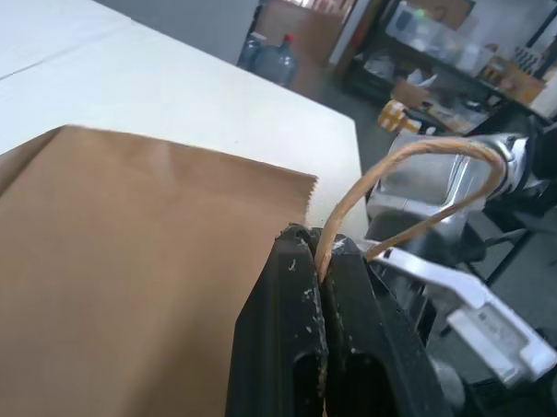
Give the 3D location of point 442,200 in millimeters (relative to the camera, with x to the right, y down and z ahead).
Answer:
(96, -5, 212)

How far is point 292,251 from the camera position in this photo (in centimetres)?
7.5

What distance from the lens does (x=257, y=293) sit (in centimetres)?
6.8

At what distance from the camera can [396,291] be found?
17.6 cm

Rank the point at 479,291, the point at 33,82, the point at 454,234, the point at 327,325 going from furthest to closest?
1. the point at 33,82
2. the point at 454,234
3. the point at 479,291
4. the point at 327,325

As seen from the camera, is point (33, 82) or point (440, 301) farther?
point (33, 82)

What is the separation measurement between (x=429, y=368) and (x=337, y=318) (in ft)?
0.055

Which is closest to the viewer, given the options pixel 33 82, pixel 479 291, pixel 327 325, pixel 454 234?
pixel 327 325

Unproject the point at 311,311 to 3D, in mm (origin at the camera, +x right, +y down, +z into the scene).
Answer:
(5, 17, 61)

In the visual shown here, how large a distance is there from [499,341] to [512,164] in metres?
0.208

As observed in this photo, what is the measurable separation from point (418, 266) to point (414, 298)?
1.6 cm

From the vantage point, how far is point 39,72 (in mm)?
363

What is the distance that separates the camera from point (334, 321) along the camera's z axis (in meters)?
0.061

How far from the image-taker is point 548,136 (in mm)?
322

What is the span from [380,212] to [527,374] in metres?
0.112

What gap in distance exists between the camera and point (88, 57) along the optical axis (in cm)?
42.5

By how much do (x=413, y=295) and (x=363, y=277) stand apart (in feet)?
0.398

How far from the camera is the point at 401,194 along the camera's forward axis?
22.6 cm

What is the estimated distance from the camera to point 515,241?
109.8 centimetres

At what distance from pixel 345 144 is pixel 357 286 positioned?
0.487 meters

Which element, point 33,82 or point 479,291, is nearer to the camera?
point 479,291

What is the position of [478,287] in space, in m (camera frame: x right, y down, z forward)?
(0.091, 0.036, 0.164)

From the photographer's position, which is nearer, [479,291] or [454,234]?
[479,291]
